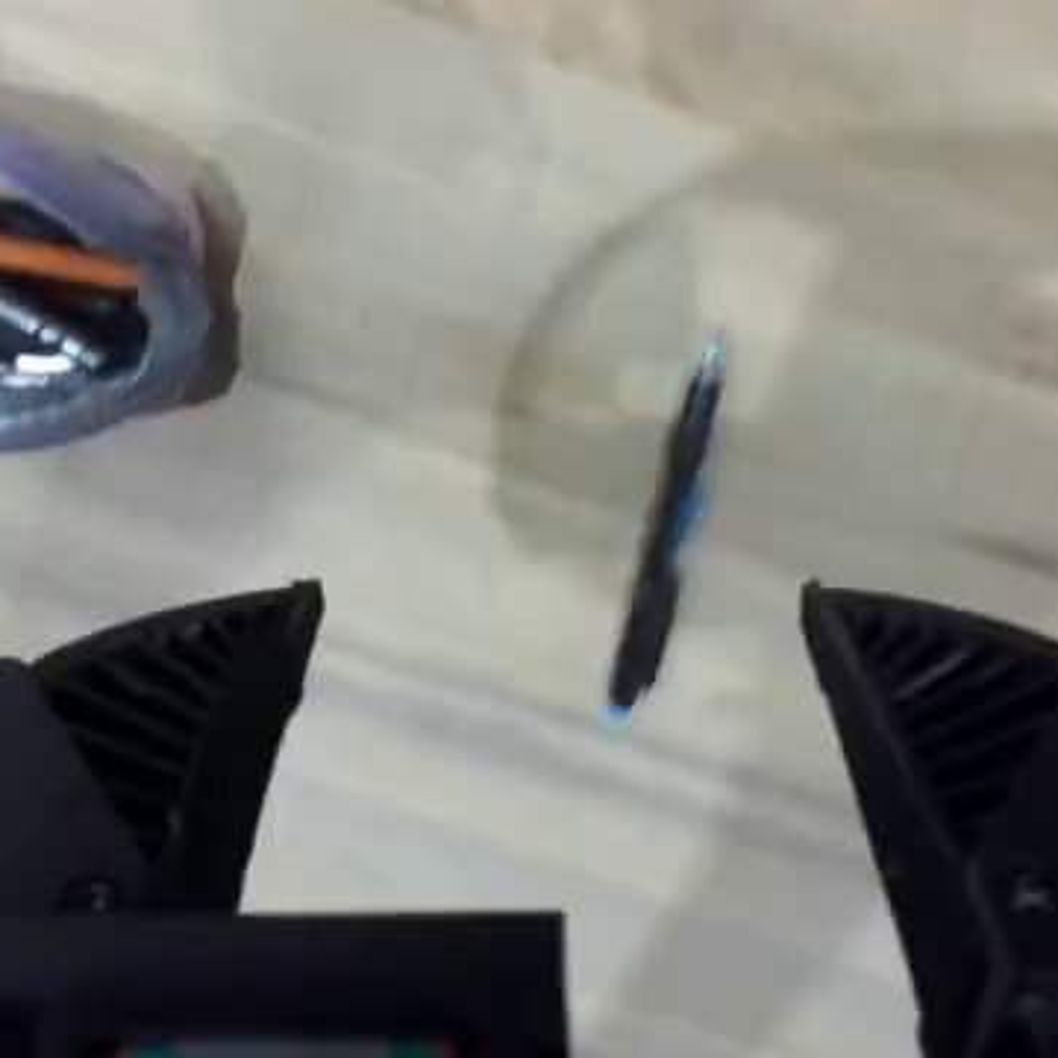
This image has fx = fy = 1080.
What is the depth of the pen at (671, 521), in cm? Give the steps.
Actual span ≈ 14.2 cm
Edges: (625, 714), (718, 332)
Apparent span = √((718 - 625)² + (714 - 332)²) = 393 px
Depth = focal length × actual span / apparent span = 1080 × 14.2 / 393 = 39.0 cm
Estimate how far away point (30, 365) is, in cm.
35.5
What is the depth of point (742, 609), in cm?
39.0
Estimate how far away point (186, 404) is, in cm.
39.0
